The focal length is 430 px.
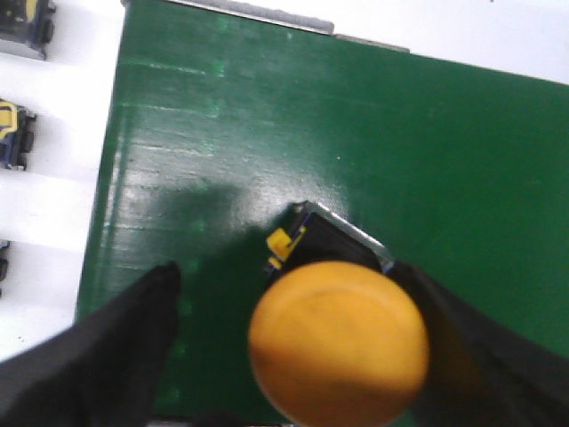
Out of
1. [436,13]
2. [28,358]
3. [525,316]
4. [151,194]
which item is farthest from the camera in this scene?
[436,13]

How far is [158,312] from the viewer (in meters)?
0.106

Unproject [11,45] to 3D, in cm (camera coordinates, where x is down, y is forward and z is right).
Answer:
(-6.8, 20.3, -12.7)

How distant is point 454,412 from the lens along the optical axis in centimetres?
8.9

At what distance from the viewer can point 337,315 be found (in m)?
0.095

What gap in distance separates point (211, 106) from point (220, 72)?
0.044 ft

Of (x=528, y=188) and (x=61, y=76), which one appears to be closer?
(x=528, y=188)

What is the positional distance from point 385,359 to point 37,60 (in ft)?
0.719

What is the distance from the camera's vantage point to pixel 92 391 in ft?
0.257

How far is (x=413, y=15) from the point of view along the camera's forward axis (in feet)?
0.825

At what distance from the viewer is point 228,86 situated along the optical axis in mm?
165

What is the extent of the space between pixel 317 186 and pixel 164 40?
0.259 ft

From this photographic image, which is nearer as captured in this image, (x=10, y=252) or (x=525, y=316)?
(x=525, y=316)

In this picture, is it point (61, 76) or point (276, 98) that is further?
point (61, 76)

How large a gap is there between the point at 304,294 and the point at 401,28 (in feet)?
0.663

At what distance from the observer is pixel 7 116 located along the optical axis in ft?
0.603

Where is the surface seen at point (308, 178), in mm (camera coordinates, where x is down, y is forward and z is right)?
(-6, 170, 9)

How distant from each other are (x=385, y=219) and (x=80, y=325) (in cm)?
12.0

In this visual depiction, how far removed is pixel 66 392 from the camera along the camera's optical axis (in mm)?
71

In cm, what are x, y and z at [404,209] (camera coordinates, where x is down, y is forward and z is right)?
(0.6, 17.5, 4.8)

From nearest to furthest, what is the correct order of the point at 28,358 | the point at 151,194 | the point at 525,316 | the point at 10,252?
the point at 28,358 → the point at 151,194 → the point at 525,316 → the point at 10,252

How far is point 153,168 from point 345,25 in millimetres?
145

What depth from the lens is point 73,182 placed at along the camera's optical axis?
222mm
